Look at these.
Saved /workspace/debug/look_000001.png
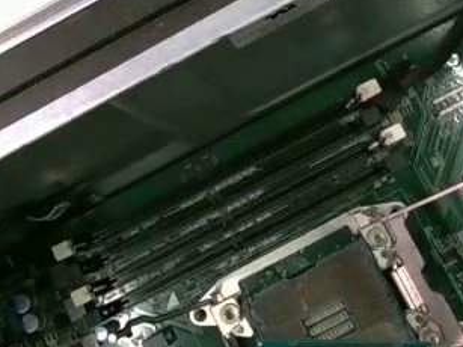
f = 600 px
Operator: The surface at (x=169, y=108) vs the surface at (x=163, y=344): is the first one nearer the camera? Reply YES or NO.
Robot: YES
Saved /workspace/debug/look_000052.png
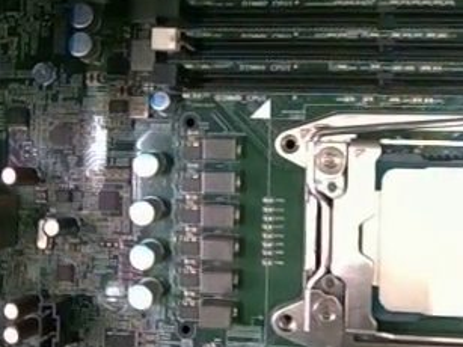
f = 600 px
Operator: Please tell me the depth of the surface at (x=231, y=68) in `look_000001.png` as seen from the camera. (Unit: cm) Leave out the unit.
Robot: 18.1
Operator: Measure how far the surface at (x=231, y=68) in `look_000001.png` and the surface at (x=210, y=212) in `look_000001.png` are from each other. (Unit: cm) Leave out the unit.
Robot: 9.4
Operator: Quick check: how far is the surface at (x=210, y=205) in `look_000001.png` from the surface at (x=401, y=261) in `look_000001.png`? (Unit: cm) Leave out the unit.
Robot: 8.3
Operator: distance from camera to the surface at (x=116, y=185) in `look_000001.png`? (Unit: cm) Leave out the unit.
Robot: 26.8
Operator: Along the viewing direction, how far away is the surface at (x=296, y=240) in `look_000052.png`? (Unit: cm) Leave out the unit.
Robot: 18.8
